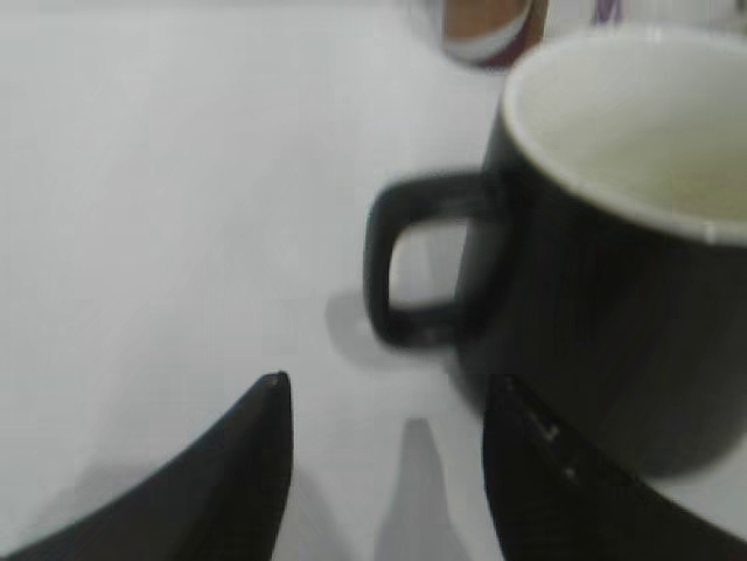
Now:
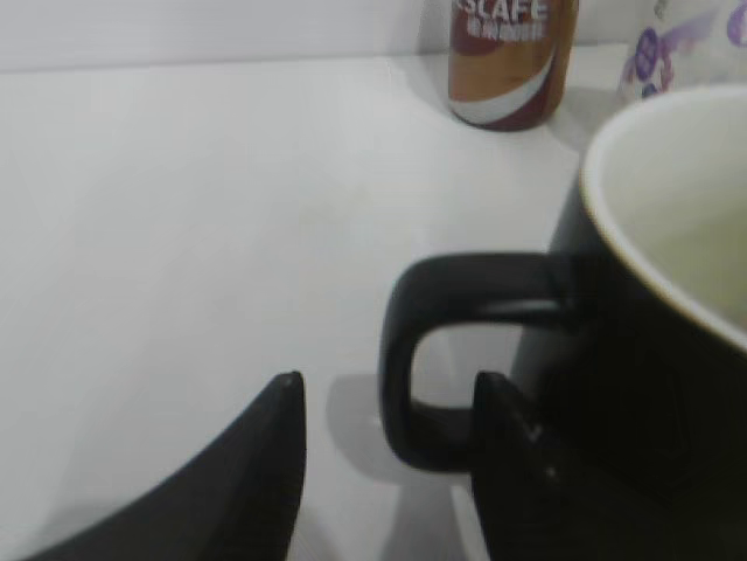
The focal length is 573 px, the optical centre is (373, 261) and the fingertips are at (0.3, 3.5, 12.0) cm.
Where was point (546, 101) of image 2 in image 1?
[526, 42]
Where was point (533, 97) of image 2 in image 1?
[515, 38]
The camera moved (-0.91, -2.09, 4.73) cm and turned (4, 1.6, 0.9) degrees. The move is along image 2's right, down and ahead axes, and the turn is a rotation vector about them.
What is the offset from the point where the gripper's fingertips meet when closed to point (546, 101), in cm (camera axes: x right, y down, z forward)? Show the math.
Same point in image 1: (526, 42)
Lens distortion: small
Corrected for the turn = (526, 42) rotated by (-4, -1.6, -0.9) degrees = (503, 86)
Parallax in x = 503 − 546 = -43 px
Pixels from centre = 503 − 373 = 130 px
Depth = (focal length × move right − pixels from centre × move ahead) ÷ parallax = (573 × (-0.91) − 130 × 4.73) ÷ (-43) = (-521.43 − 614.9) ÷ (-43) = -1136.33 ÷ (-43) = 26.4 cm
Right of the camera = (x − centre x) × depth ÷ focal length = (546 − 373) × 26.4 ÷ 573 = 8.0 cm
Down from the camera = (y − centre y) × depth ÷ focal length = (101 − 261) × 26.4 ÷ 573 = -7.4 cm
From the fingertips = (right, down, depth) − fingertips = (8.0, -7.4, 26.4) − (0.3, 3.5, 12.0) = (7.7, -10.9, 14.4) cm
If I closed now, would that point be between the fingertips? no
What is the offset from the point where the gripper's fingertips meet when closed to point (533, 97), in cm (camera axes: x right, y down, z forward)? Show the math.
Same point in image 1: (515, 38)
Lens distortion: small
Corrected for the turn = (515, 38) rotated by (-4, -1.6, -0.9) degrees = (492, 82)
Parallax in x = 492 − 533 = -41 px
Pixels from centre = 492 − 373 = 119 px
Depth = (focal length × move right − pixels from centre × move ahead) ÷ parallax = (573 × (-0.91) − 119 × 4.73) ÷ (-41) = (-521.43 − 562.87) ÷ (-41) = -1084.3 ÷ (-41) = 26.4 cm
Right of the camera = (x − centre x) × depth ÷ focal length = (533 − 373) × 26.4 ÷ 573 = 7.4 cm
Down from the camera = (y − centre y) × depth ÷ focal length = (97 − 261) × 26.4 ÷ 573 = -7.6 cm
From the fingertips = (right, down, depth) − fingertips = (7.4, -7.6, 26.4) − (0.3, 3.5, 12.0) = (7.1, -11.1, 14.4) cm
If I closed now, would that point be between the fingertips? no
